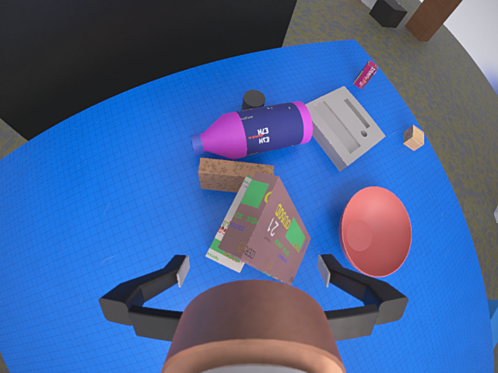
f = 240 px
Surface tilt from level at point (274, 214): 57°
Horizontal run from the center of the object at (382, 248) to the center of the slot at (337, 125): 18.6 centimetres
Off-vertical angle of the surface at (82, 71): 0°
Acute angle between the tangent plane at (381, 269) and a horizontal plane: 62°
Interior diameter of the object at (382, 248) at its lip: 13.1 centimetres
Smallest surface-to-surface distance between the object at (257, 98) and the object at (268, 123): 1.1 centimetres
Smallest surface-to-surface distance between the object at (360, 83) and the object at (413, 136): 13.1 centimetres
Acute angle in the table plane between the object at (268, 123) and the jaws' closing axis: 18°
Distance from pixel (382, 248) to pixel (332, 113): 24.6 centimetres
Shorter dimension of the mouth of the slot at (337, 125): 3.1 centimetres
